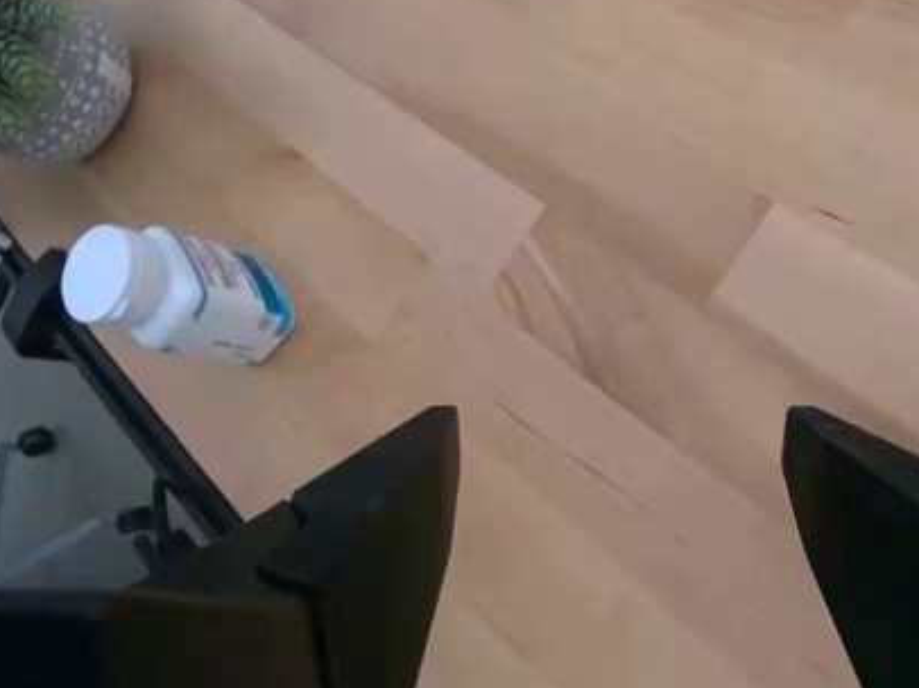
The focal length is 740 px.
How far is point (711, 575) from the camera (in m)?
0.249
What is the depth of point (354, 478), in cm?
7.9
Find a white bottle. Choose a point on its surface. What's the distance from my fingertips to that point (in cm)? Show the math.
Where the fingertips would meet: at (631, 431), depth ≈ 10.9 cm
White bottle: at (155, 281), depth ≈ 28.5 cm
Forward = object depth - fingertip depth = 28.5 - 10.9 = 17.6 cm
Right of the fingertips ≈ -16.9 cm
Down from the fingertips ≈ -2.8 cm
Distance = √(forward² + right² + down²) = √(17.6² + (-16.9)² + (-2.8)²) = 24.6 cm
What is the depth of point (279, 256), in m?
0.358
